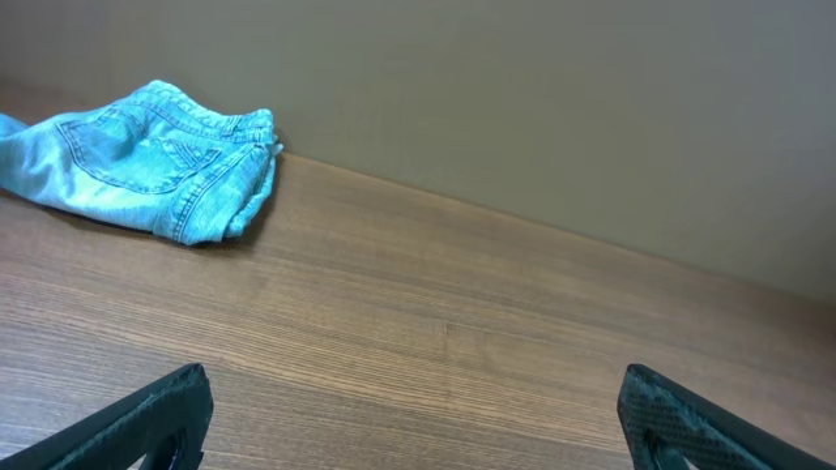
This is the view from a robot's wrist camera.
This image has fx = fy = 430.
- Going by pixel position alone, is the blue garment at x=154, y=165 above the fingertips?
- yes
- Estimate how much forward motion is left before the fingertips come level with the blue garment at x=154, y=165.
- approximately 13.2 inches
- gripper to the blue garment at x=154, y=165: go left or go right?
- left
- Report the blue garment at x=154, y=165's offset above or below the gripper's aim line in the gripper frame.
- down 1.9 inches
